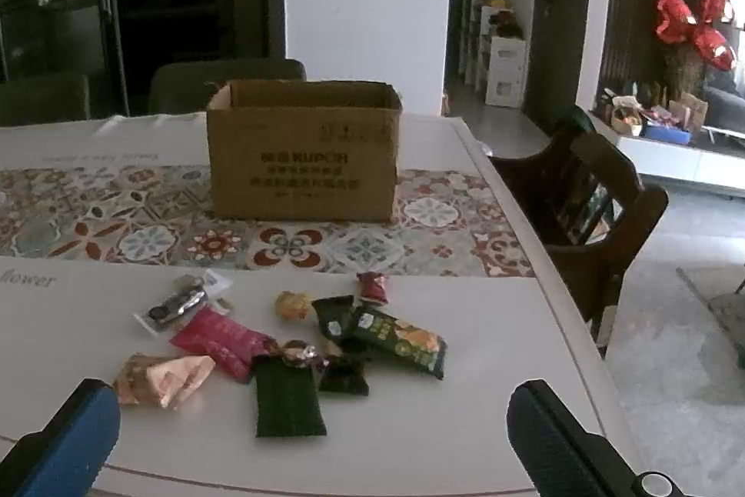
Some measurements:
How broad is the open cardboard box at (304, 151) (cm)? My estimate is 22.9 cm.
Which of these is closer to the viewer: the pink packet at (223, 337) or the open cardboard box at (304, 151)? the pink packet
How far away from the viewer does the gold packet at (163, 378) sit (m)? It's about 0.349 m away.
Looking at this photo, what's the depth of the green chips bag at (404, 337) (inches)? The depth is 15.9 in.
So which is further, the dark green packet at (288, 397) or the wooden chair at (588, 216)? The wooden chair is the farther one.
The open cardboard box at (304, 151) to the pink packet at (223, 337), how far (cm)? About 25.3 cm apart.
